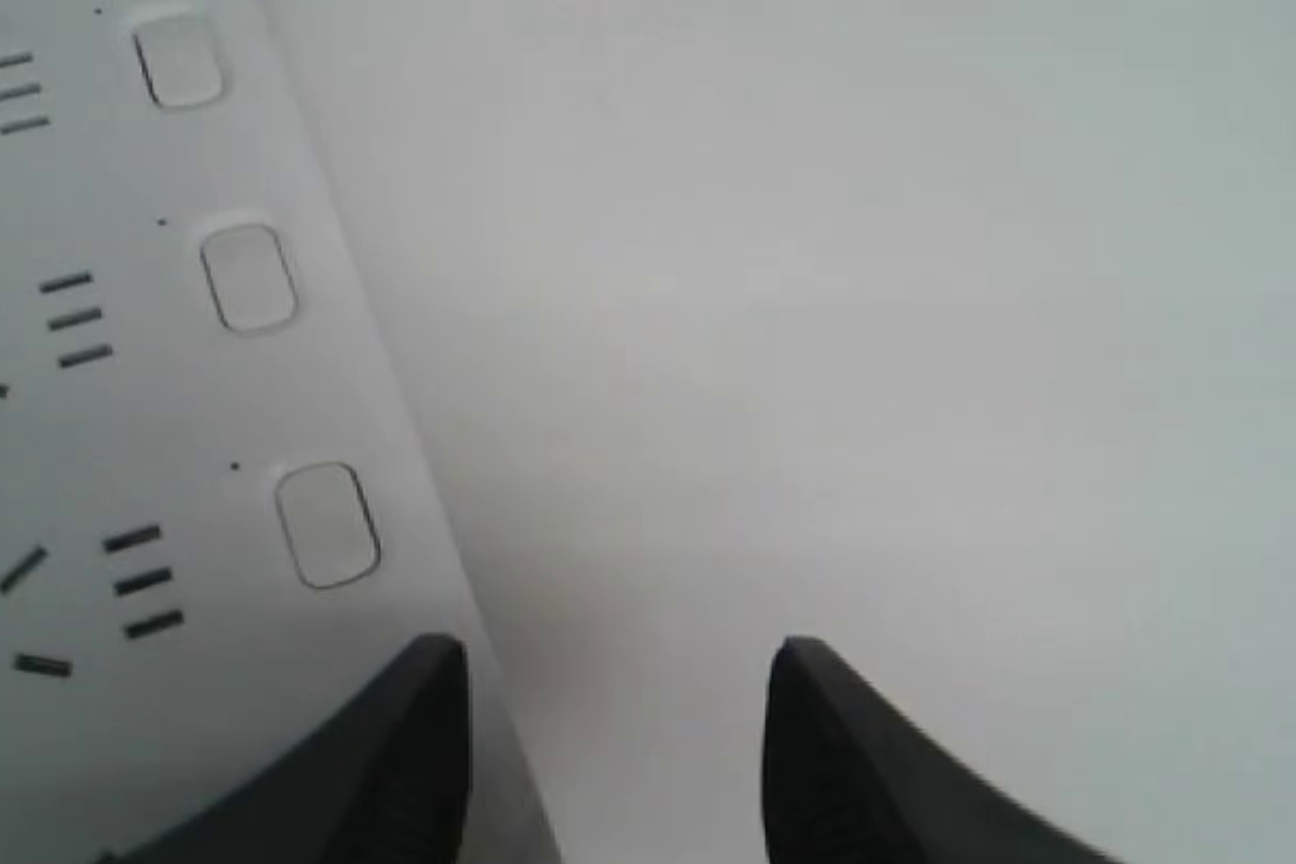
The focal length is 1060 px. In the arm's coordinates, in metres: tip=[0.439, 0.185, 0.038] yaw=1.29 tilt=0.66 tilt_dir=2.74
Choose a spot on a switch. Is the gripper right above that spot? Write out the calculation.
Switch: pixel (329, 527)
Spot straight below the gripper: (577, 775)
Error right in the image: about -0.038 m
Error up in the image: about 0.031 m
Image right, in the arm's axes = (cos(yaw), sin(yaw)) = (cos(1.29), sin(1.29)) = (0.277, 0.961)
Image up, in the arm's axes = (-sin(yaw), cos(yaw)) = (-0.961, 0.277)
Move = error right * image right + error up * image up = -0.038 * (0.277, 0.961) + 0.031 * (-0.961, 0.277) = (-0.040, -0.028) m
New position = tip + move = (0.439, 0.185) + (-0.040, -0.028) = (0.399, 0.157) m
Distance to move = sqrt((-0.040)^2 + (-0.028)^2) = 0.049 m
Lined up (within 0.02 m)? 0.049 >= 0.02, so no
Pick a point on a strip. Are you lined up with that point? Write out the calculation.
Strip: pixel (37, 557)
Spot straight below the gripper: (577, 775)
Error right in the image: about -0.074 m
Error up in the image: about 0.025 m
Image right, in the arm's axes = (cos(yaw), sin(yaw)) = (cos(1.29), sin(1.29)) = (0.277, 0.961)
Image up, in the arm's axes = (-sin(yaw), cos(yaw)) = (-0.961, 0.277)
Move = error right * image right + error up * image up = -0.074 * (0.277, 0.961) + 0.025 * (-0.961, 0.277) = (-0.045, -0.064) m
New position = tip + move = (0.439, 0.185) + (-0.045, -0.064) = (0.394, 0.121) m
Distance to move = sqrt((-0.045)^2 + (-0.064)^2) = 0.078 m
Lined up (within 0.02 m)? 0.078 >= 0.02, so no
